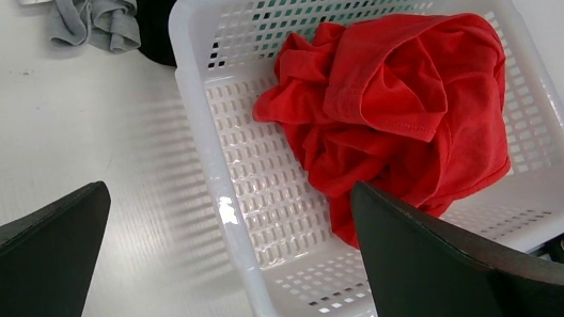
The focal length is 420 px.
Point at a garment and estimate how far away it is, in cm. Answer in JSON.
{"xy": [388, 102], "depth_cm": 31.8}
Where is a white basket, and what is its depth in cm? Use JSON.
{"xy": [306, 283], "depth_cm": 34.1}
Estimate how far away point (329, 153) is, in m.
0.380
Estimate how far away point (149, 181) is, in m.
0.368
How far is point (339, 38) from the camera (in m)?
0.372
